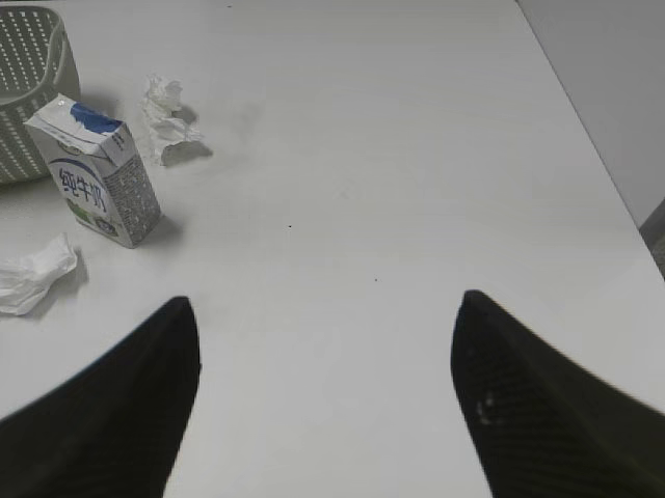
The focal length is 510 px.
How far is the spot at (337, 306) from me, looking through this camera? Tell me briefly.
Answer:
The spot at (337, 306) is at a depth of 39.9 centimetres.
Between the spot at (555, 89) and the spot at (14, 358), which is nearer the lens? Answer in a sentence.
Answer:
Of the spot at (14, 358) and the spot at (555, 89), the lower depth value goes to the spot at (14, 358).
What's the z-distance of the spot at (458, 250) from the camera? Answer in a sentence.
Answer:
The distance between the lens and the spot at (458, 250) is 42.5 centimetres.
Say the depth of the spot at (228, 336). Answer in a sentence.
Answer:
The spot at (228, 336) lies at roughly 39.0 centimetres from the camera.
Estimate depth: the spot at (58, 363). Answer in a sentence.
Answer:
The camera is separated from the spot at (58, 363) by 38.5 centimetres.
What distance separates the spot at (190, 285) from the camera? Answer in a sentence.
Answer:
From the lens, the spot at (190, 285) is about 41.9 centimetres away.
